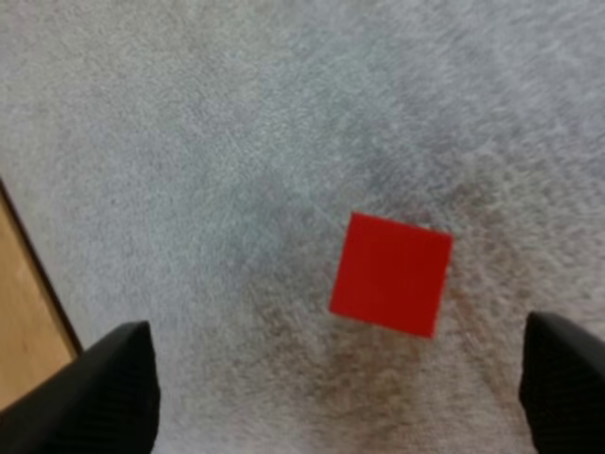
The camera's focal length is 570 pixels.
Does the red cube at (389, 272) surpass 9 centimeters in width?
Nope.
